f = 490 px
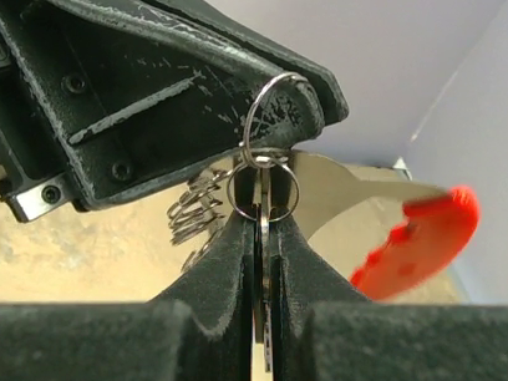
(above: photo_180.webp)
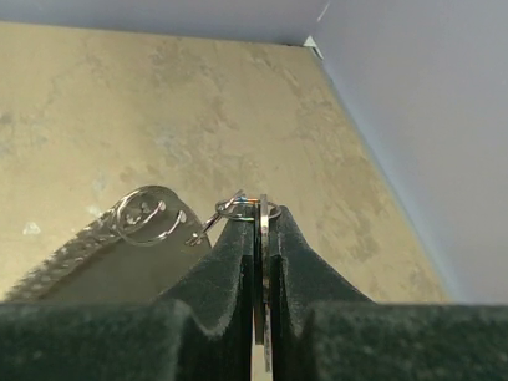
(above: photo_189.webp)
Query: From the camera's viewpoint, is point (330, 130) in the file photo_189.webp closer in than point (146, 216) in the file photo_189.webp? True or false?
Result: False
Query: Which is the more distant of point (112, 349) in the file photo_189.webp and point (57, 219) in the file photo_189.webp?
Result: Point (57, 219) in the file photo_189.webp
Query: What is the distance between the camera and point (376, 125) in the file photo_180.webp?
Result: Around 35.2 inches
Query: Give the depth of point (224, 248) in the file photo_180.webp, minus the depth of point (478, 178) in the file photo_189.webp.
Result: -22.7 inches
